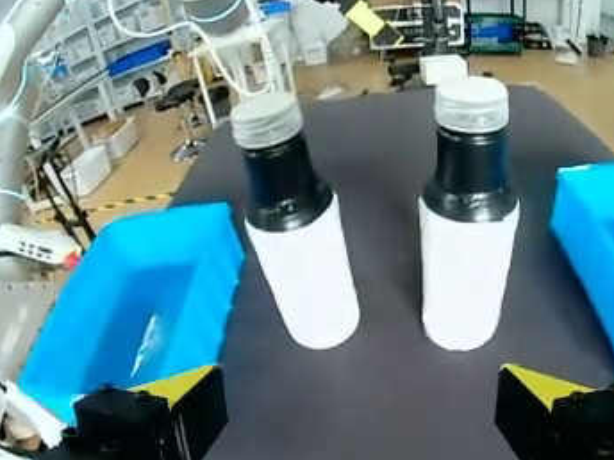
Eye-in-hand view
- How far do you reckon the spot at pixel (x=459, y=191) is from the spot at pixel (x=93, y=156)?
[A] 117.9 inches [B] 221.1 inches
- [A] 117.9 inches
- Range to the spot at pixel (x=584, y=25)?
[A] 127.0 inches [B] 63.6 inches
- [A] 127.0 inches
- between the spot at pixel (x=418, y=446) and the spot at pixel (x=93, y=156) which is further from camera
[A] the spot at pixel (x=418, y=446) [B] the spot at pixel (x=93, y=156)
- [B] the spot at pixel (x=93, y=156)
- what is distance of the spot at pixel (x=113, y=154) to the camera
[A] 538.0 inches [B] 189.5 inches [C] 319.3 inches [D] 112.5 inches
- [D] 112.5 inches
- How far do you reckon the spot at pixel (x=584, y=25) is from the spot at pixel (x=113, y=154)?
[A] 317.2 inches [B] 210.2 inches
- [B] 210.2 inches
- Depth reading at the spot at pixel (x=238, y=453)?
[A] 15.6 inches [B] 6.0 inches [C] 9.7 inches [D] 3.7 inches
- [C] 9.7 inches
- I'd like the distance from the camera to the spot at pixel (x=470, y=428).
[A] 8.6 inches [B] 4.3 inches
- [A] 8.6 inches
